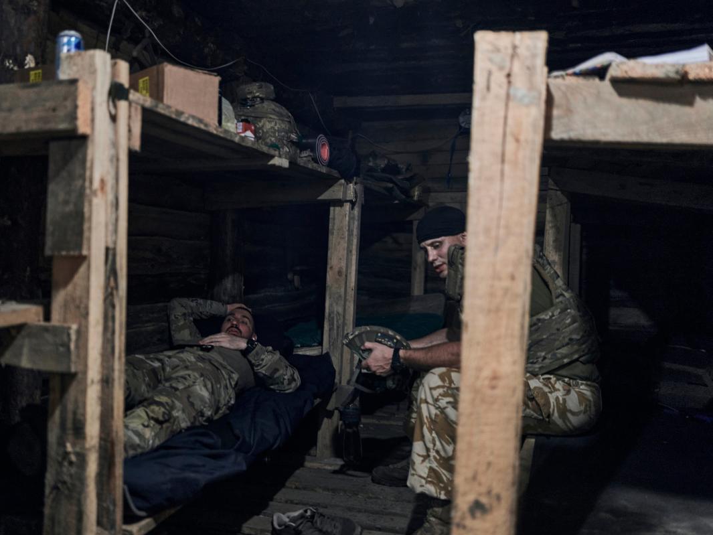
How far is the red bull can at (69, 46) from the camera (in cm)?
263.5
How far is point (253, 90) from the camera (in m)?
4.895
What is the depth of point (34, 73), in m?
2.871
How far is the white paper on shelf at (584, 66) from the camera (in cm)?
199.4
